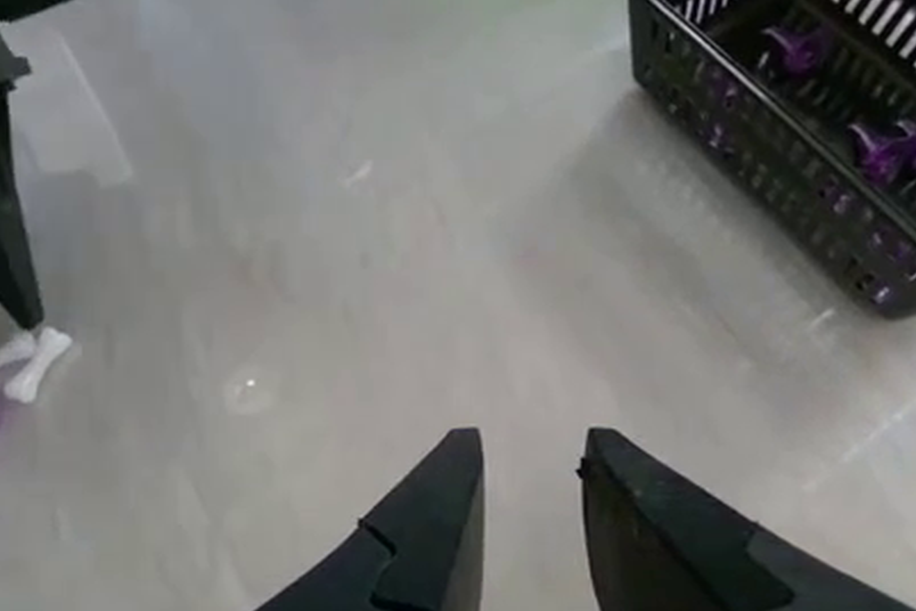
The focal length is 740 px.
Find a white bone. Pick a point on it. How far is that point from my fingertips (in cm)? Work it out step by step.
Where the fingertips would meet: pixel (551, 470), depth: about 10.9 cm
White bone: pixel (55, 340), depth: about 23.6 cm
Forward = object depth - fingertip depth = 23.6 - 10.9 = 12.7 cm
Right of the fingertips: about -14.7 cm
Down from the fingertips: about -1.9 cm
Total distance = sqrt(forward^2 + right^2 + down^2) = sqrt(12.7^2 + (-14.7)^2 + (-1.9)^2) = 19.5 cm
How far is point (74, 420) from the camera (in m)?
0.227
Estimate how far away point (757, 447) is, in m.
0.230
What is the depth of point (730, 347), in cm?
24.2
